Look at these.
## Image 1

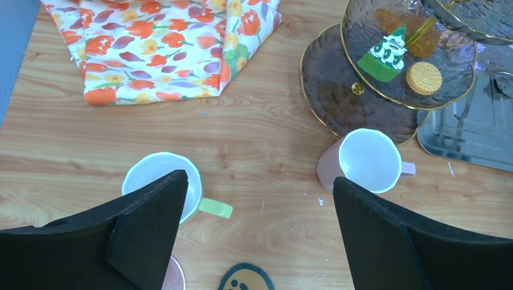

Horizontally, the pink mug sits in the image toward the right.
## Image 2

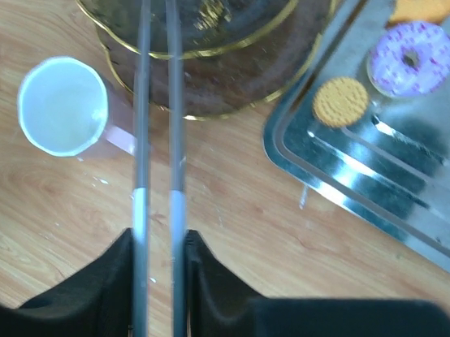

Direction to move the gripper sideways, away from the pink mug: right.
